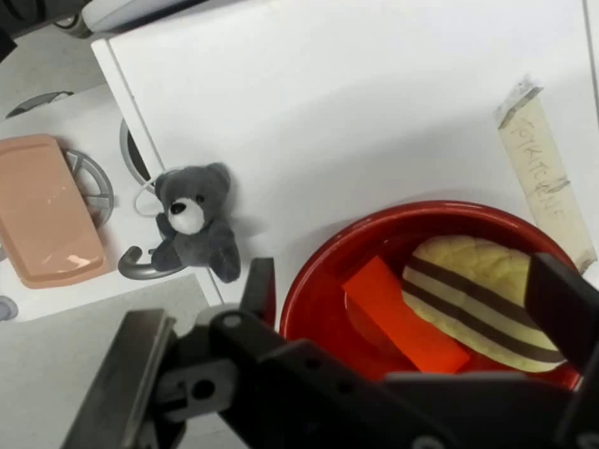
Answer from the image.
What's the length of the vector from pixel (174, 97) to pixel (23, 162), in metres?
about 0.498 m
Need depth of pixel (458, 307) from the camera. Use metres.
about 0.232 m
Would you say pixel (23, 162) sits under 1 m away from the camera?
yes
What's the range from the camera to pixel (420, 427), in metres?
about 0.073 m
closest to cam between pixel (567, 179) and pixel (62, 40)?
pixel (567, 179)
Would you say pixel (353, 156) sits under 0.4 m away from the camera?
yes
How far is it from pixel (458, 307) over to pixel (353, 156), in metres?
about 0.100 m
Quick sanity check: pixel (174, 97) more than 0.45 m out from the camera?
no
